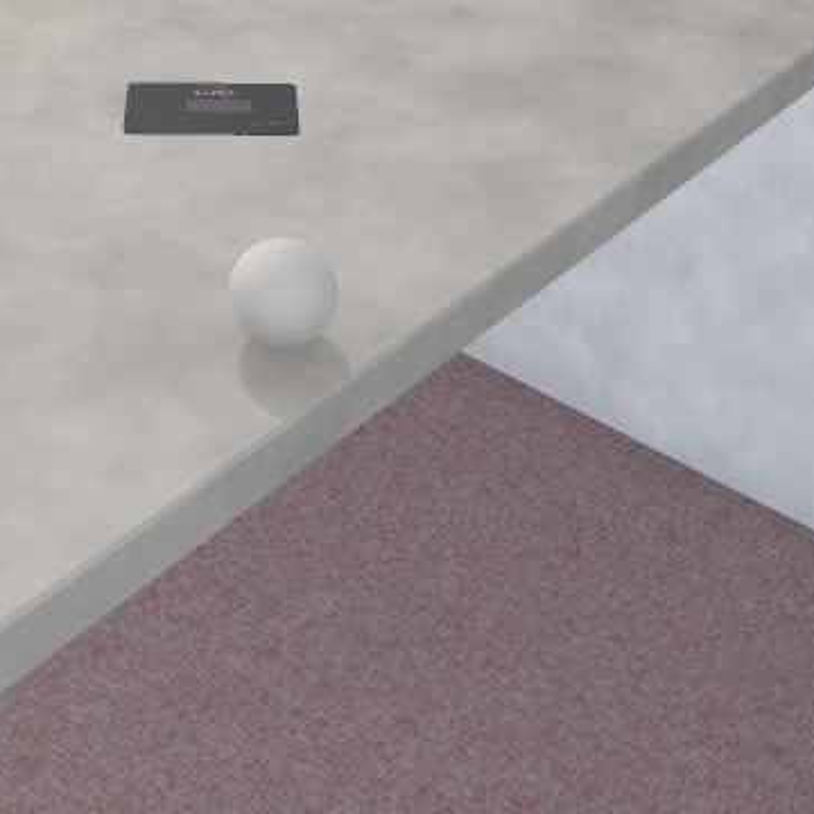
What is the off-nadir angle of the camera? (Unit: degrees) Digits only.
51
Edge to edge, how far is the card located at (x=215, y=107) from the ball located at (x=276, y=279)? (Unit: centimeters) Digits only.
14.7
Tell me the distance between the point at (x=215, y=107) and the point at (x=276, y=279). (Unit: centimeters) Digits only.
21.3
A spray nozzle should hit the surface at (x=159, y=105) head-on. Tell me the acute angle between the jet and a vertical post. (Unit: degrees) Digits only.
0
